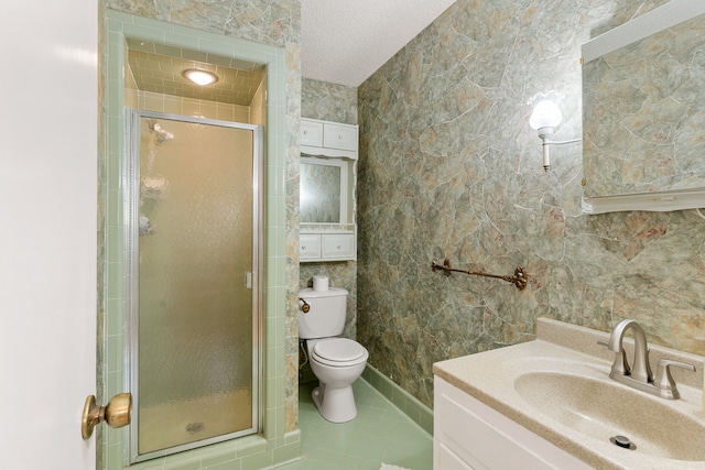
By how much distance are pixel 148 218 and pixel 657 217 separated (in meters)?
2.18

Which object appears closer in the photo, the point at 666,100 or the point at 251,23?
the point at 666,100

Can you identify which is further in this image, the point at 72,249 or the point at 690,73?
the point at 690,73

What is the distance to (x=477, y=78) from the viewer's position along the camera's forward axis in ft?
5.91

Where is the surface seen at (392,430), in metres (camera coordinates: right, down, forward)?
(0.26, 1.27, 2.17)

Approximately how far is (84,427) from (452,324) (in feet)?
5.87

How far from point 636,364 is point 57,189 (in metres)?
1.48

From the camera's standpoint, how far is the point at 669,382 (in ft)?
3.21

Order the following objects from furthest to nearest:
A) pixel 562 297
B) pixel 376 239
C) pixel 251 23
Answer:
pixel 376 239 → pixel 251 23 → pixel 562 297

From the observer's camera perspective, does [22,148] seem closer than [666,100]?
Yes

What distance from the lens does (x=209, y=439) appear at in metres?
1.85

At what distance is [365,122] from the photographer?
2924 millimetres

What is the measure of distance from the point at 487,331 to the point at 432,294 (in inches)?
18.0

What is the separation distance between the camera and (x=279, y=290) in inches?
74.7

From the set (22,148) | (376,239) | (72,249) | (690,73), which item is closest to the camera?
(22,148)

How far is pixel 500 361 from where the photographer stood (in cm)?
121

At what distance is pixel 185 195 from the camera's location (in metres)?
1.81

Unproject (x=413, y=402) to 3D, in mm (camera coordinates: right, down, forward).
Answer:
(413, 1132, 2270)

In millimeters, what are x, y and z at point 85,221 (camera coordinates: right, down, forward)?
(-411, -20, 516)

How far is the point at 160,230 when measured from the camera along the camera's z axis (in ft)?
5.82

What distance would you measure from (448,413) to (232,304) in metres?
1.29

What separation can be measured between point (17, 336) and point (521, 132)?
5.79ft

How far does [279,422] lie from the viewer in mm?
1887
